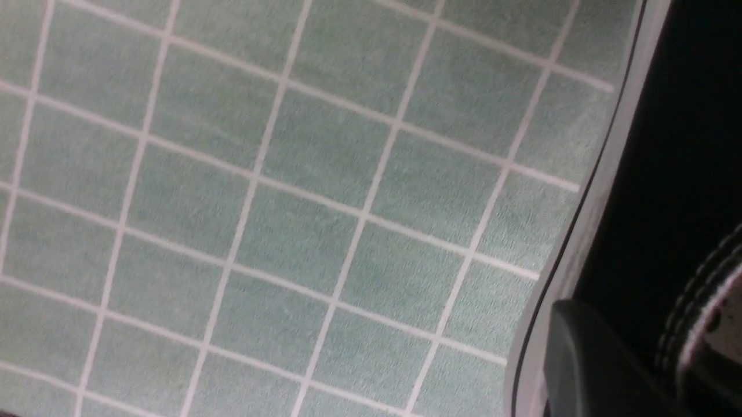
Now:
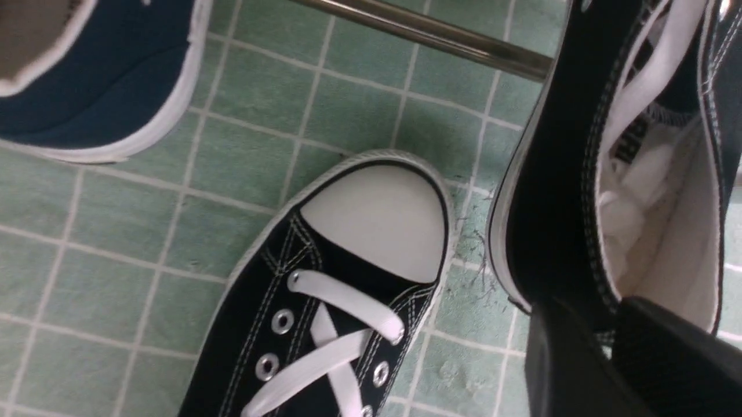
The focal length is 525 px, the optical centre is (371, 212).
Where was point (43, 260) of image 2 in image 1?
out of view
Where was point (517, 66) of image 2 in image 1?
out of view
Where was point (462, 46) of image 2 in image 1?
out of view
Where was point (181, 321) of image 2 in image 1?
out of view
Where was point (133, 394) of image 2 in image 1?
out of view
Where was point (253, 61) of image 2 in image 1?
out of view
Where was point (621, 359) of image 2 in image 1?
on the gripper
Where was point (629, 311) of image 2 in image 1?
on the gripper
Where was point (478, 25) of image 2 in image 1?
out of view
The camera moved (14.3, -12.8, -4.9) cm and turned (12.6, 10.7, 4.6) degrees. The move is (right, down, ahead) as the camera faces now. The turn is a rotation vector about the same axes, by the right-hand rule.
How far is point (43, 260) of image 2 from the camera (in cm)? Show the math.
Match in image 1: out of view, so can't triangulate
Estimated depth ≈ 24.5 cm
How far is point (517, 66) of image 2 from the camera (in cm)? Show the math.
Match in image 1: out of view, so can't triangulate
Estimated depth ≈ 26.7 cm
